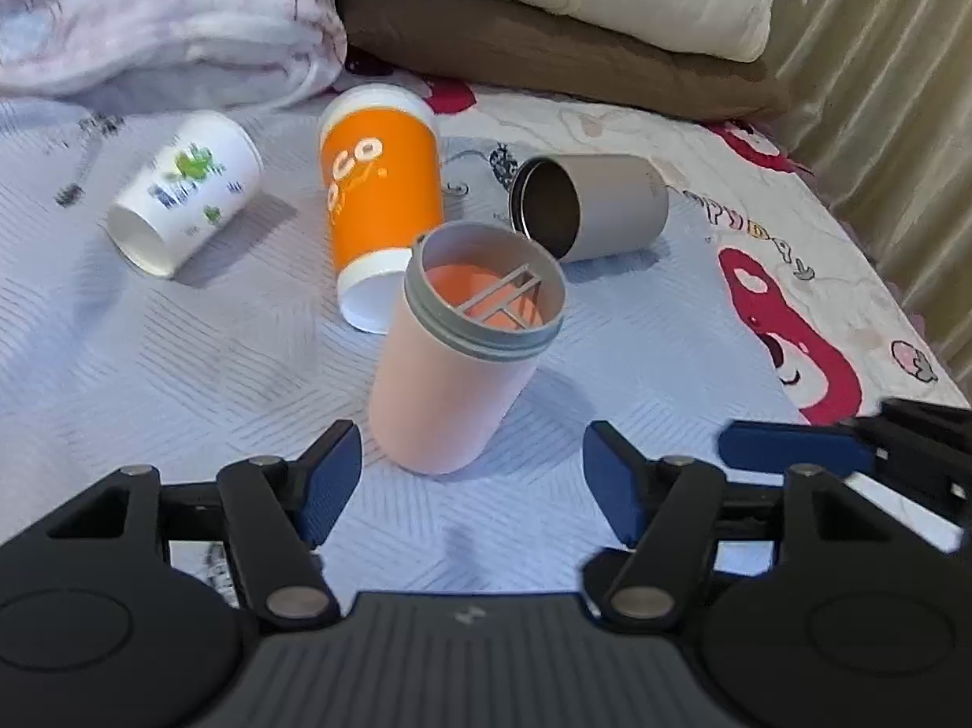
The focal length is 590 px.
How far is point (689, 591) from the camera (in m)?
0.061
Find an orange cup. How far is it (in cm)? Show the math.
Location: (378, 134)
Edge pixels: (328, 212), (443, 203)
Span in pixels = √((443 - 328)² + (212 - 203)²) = 115 px
Physical span ≈ 6.6 cm
Depth = focal length × physical span / span in pixels = 590 × 6.6 / 115 = 33.9 cm
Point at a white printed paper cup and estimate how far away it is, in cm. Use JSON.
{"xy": [207, 173], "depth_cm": 29.8}
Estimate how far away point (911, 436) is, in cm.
14.1
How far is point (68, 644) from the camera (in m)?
0.044
